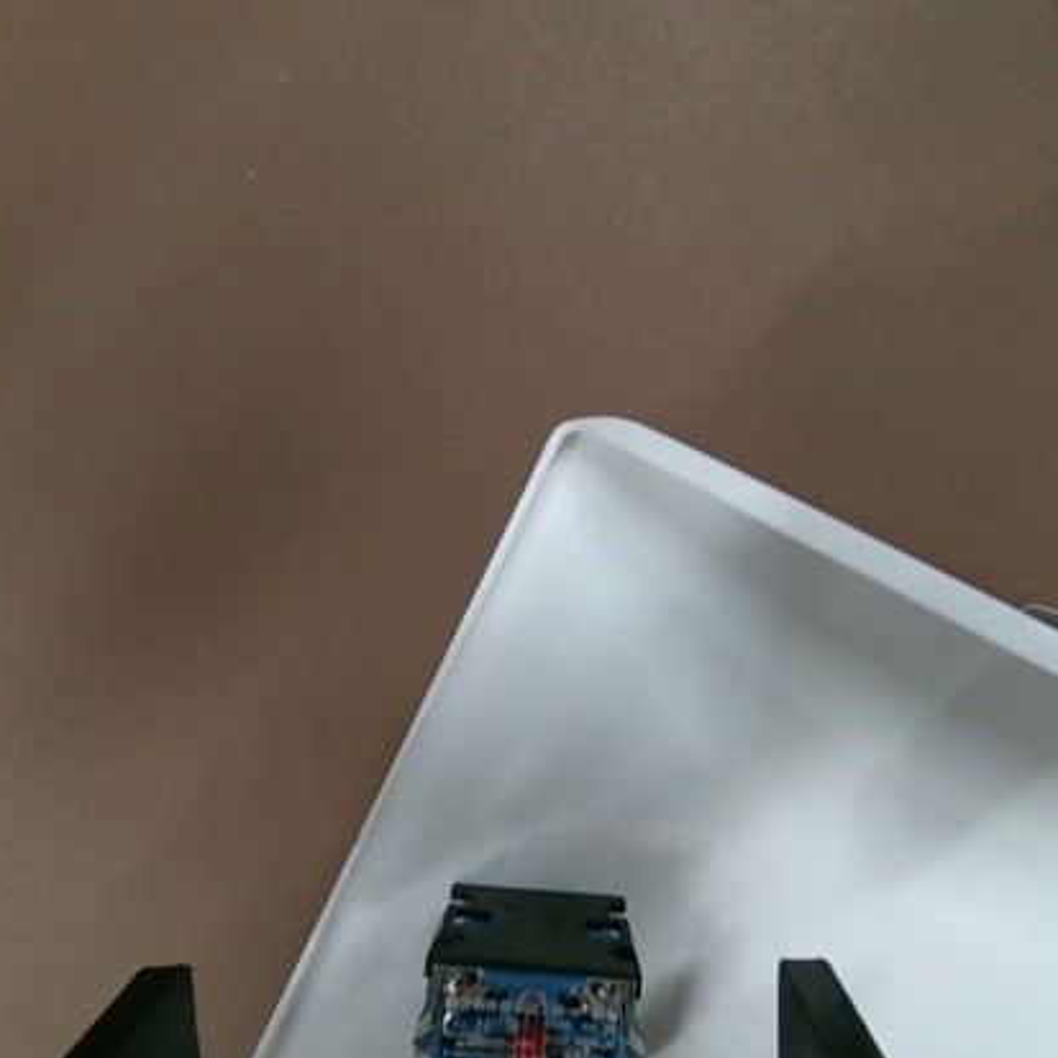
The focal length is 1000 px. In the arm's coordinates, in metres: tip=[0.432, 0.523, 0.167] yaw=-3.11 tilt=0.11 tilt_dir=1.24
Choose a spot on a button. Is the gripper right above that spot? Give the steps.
Button: pixel (526, 1038)
Spot straight below the gripper: (486, 979)
Offset right in the picture ≈ 0.007 m
Offset up in the picture ≈ -0.005 m
Picture right, in the arm's axes = (cos(yaw), sin(yaw)) = (cos(-3.11), sin(-3.11)) = (-1.000, -0.032)
Picture up, in the arm's axes = (-sin(yaw), cos(yaw)) = (0.032, -1.000)
Move = offset right × picture right + offset up × picture up = 0.007 × (-1.000, -0.032) + (-0.005) × (0.032, -1.000) = (-0.007, 0.005) m
Target = tip + move = (0.432, 0.523) + (-0.007, 0.005) = (0.425, 0.528) m
Length of the move = √((-0.007)² + 0.005²) = 0.009 m
Lined up (within 0.02 m)? 0.009 < 0.02, so yes
